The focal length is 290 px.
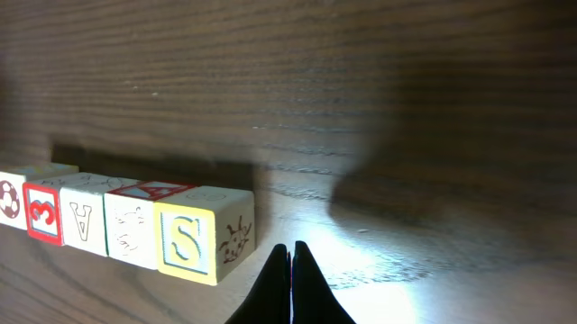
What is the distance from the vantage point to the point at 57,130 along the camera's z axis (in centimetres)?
17.8

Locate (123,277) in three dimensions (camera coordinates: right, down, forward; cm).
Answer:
(-9.8, 7.0, 17.4)

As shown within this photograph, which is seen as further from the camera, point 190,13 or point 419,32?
point 190,13

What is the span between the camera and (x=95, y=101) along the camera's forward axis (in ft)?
0.532

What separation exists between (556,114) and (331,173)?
73 mm

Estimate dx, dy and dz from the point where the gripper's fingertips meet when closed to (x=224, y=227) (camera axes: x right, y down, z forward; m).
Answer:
(-0.023, -0.010, 0.016)

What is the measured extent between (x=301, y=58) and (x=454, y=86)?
0.182ft

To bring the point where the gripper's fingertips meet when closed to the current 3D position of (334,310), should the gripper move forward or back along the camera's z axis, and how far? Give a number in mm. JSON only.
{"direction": "back", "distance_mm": 37}

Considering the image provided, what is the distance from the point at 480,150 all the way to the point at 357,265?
0.203ft

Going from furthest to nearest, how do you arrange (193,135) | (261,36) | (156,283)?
(156,283) → (193,135) → (261,36)

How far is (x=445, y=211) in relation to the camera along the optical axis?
0.103 metres

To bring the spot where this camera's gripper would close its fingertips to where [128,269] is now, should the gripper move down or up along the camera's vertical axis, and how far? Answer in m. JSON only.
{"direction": "down", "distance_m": 0.029}

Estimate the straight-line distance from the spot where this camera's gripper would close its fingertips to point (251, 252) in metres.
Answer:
0.040

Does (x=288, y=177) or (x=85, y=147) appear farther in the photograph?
(x=85, y=147)

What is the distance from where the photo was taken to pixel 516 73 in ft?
0.295

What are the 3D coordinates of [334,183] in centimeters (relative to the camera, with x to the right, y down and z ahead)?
(1.9, 0.9, 11.7)

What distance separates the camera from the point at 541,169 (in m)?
0.091

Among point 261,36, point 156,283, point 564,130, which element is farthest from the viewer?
point 156,283

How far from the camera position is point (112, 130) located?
0.160 metres

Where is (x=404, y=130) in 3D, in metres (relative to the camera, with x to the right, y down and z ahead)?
(0.042, -0.011, 0.104)

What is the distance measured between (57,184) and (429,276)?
0.173 metres

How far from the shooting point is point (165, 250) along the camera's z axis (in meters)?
0.114

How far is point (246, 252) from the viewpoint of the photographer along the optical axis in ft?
0.418

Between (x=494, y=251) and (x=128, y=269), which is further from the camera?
(x=128, y=269)

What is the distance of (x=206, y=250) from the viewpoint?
4.21 inches

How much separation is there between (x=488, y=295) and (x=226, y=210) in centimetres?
9.8

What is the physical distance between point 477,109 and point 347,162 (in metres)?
0.047
